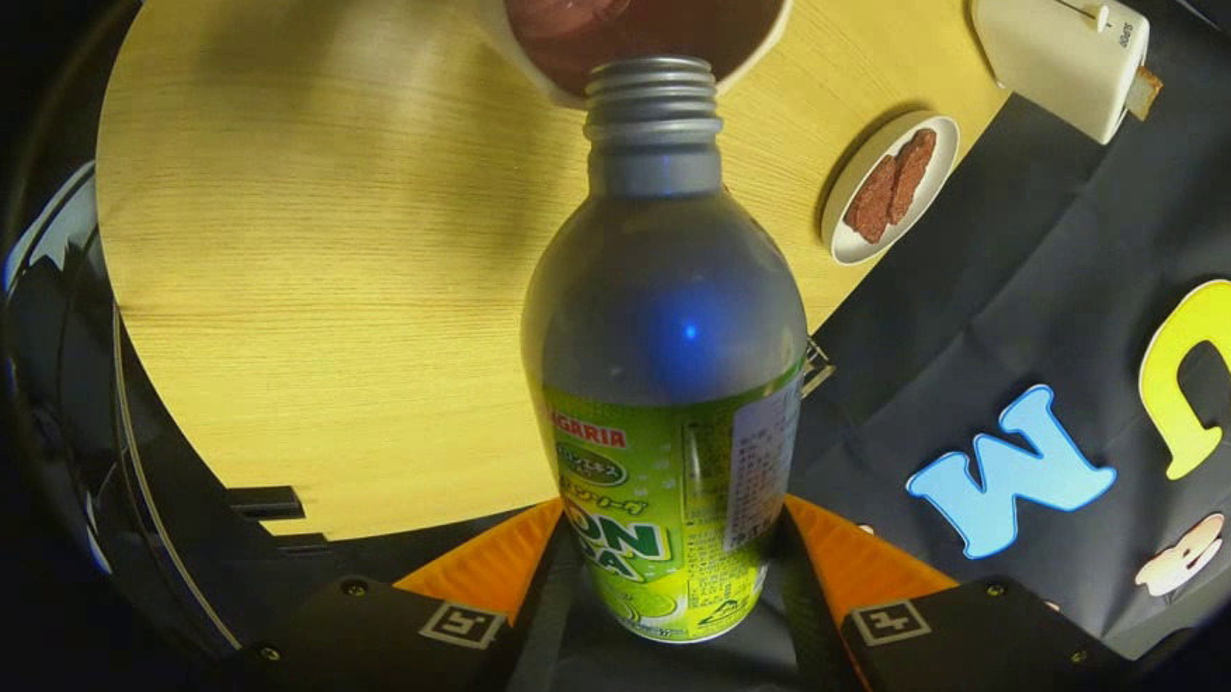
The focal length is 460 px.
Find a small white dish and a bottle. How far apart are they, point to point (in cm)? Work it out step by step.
Small white dish: at (889, 190), depth ≈ 40.4 cm
Bottle: at (663, 360), depth ≈ 7.7 cm
Difference in the image plane ≈ 25.7 cm
Depth difference = 40.4 - 7.7 = 32.7 cm
Total distance = sqrt(difference in the image plane^2 + depth difference^2) = sqrt(25.7^2 + 32.7^2) = 41.6 cm
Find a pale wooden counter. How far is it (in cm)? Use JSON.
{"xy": [308, 260], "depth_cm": 18.1}
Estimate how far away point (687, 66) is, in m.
0.08
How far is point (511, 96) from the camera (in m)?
0.19
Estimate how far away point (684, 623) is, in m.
0.12
